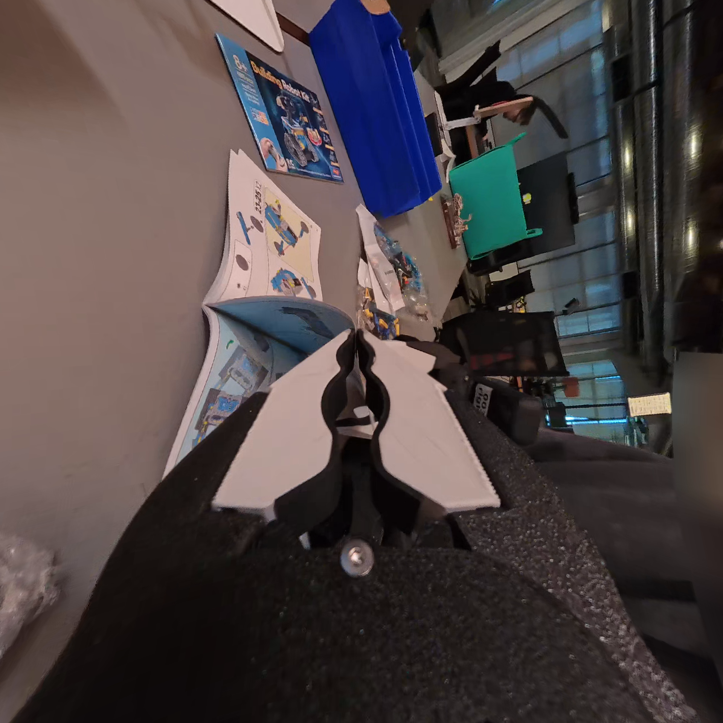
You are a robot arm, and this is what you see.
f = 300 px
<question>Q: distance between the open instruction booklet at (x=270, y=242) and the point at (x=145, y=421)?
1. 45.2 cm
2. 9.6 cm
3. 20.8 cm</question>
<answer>3. 20.8 cm</answer>
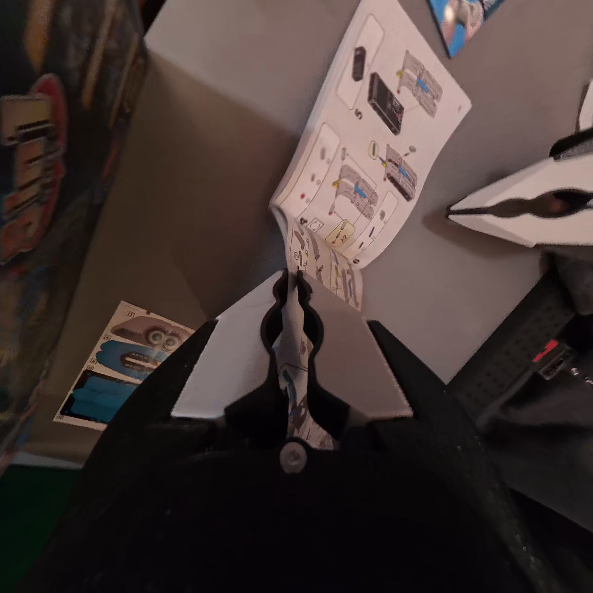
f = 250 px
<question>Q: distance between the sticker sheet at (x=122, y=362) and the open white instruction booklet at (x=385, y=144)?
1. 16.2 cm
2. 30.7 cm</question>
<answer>2. 30.7 cm</answer>
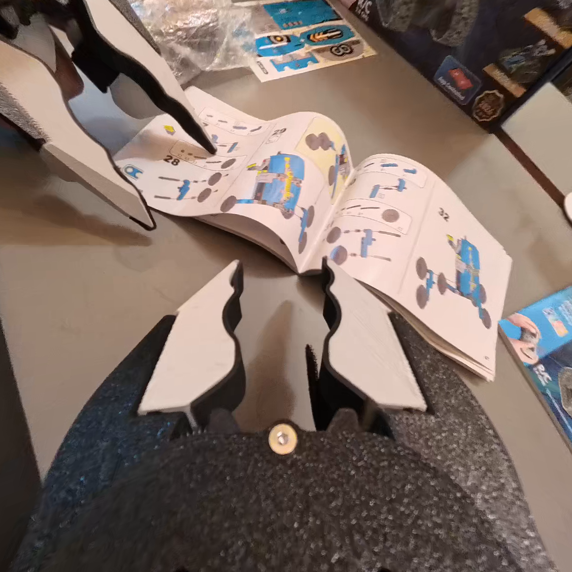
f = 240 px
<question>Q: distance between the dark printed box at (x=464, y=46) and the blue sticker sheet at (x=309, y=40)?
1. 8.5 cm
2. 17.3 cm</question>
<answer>2. 17.3 cm</answer>
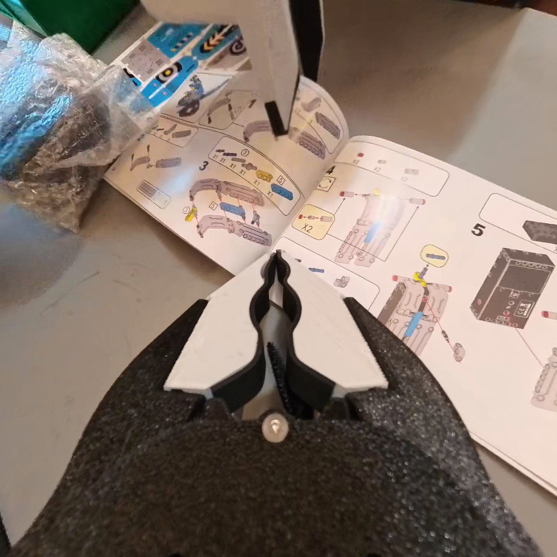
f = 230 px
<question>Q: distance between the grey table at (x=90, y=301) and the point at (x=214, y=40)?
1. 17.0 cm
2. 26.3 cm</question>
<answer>2. 26.3 cm</answer>
